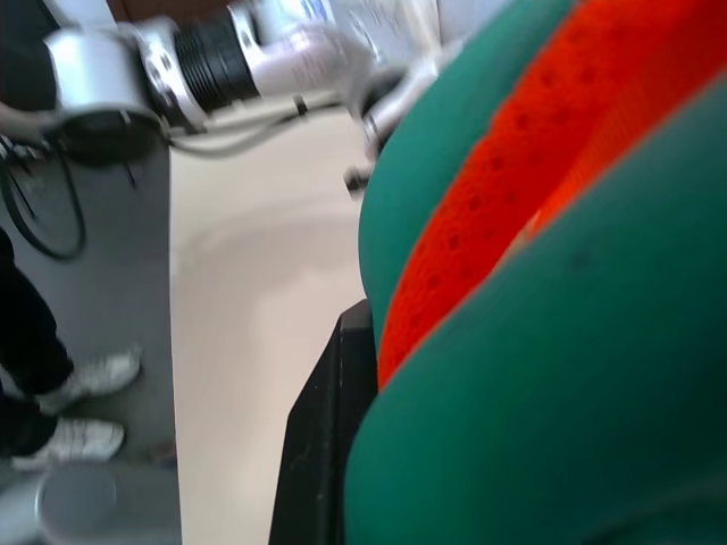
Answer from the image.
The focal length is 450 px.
With the spot at x=601, y=386 as zero, what's the depth of the spot at x=83, y=506 in centimeters? Roughly is fine.
32
The spot at x=242, y=95 is how far from the camera in centimeters? Roughly is fine.
28
How far is the spot at x=22, y=49 from where the picture was taken in centimeters? Roughly is fine.
24
